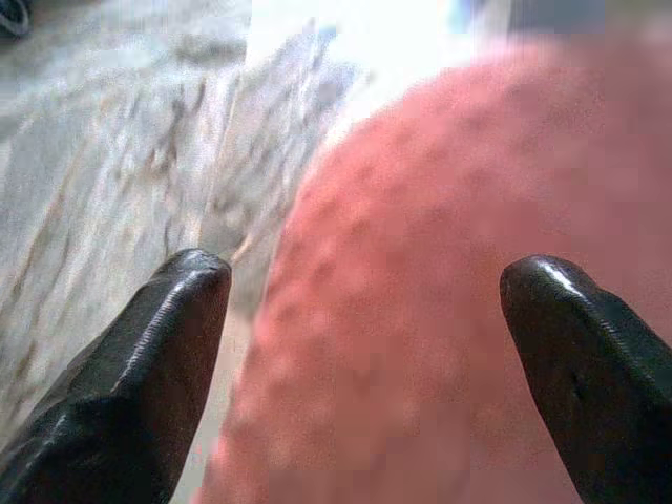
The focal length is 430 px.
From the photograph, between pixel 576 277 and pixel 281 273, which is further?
pixel 281 273

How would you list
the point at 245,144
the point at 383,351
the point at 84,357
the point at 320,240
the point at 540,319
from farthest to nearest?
1. the point at 245,144
2. the point at 320,240
3. the point at 383,351
4. the point at 540,319
5. the point at 84,357

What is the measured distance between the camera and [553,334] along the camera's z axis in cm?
7.8

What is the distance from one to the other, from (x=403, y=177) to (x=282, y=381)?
77 mm

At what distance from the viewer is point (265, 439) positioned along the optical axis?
0.13 m

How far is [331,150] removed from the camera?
0.17m

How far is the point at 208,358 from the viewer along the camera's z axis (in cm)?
8.7

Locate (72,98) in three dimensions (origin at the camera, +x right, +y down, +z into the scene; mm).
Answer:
(-589, -338, 941)

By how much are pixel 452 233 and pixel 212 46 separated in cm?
95.8

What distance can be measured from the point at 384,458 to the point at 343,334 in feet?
0.12

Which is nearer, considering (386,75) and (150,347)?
(150,347)

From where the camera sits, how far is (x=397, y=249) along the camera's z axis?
0.13m

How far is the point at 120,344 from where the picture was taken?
0.06 meters

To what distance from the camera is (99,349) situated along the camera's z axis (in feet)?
0.20

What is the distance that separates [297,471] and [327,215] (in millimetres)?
81

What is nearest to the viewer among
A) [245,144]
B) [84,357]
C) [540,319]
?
[84,357]

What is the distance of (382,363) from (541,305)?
5.2 cm

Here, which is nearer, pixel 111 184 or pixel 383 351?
pixel 383 351

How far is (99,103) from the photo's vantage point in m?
0.91

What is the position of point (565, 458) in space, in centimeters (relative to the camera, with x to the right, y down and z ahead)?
(4.0, 3.7, 7.6)

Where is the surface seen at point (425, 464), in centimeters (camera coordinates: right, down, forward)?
(2.2, 5.5, 11.0)

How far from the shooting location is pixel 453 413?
0.11m

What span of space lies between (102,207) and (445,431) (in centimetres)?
79.2
